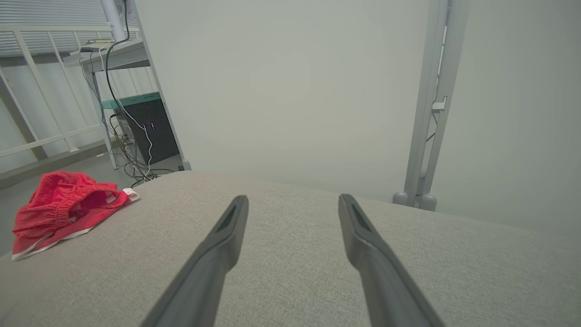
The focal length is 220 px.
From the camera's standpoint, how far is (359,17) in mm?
513

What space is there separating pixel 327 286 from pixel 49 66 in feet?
10.478

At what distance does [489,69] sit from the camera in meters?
0.446

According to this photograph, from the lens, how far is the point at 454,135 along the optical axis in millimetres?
531

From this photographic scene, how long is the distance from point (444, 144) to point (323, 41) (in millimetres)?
401

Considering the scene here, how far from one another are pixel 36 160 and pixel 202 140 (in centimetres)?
233.8

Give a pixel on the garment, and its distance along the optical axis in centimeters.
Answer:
(64, 206), 36.0 centimeters

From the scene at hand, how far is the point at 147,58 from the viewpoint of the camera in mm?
1081

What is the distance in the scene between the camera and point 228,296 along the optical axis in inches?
9.63

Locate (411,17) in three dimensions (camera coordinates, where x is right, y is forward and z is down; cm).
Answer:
(26.0, 46.7, -35.2)

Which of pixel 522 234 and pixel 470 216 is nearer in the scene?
pixel 522 234

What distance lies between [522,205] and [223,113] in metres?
0.931

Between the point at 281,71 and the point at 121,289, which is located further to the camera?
the point at 281,71

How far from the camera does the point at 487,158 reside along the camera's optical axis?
515 millimetres

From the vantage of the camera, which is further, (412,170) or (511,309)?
(412,170)

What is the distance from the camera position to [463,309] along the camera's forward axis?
208 millimetres

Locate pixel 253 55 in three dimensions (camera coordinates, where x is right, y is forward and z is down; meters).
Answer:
(-0.112, 0.683, -0.390)

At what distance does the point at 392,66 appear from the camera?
1.719ft
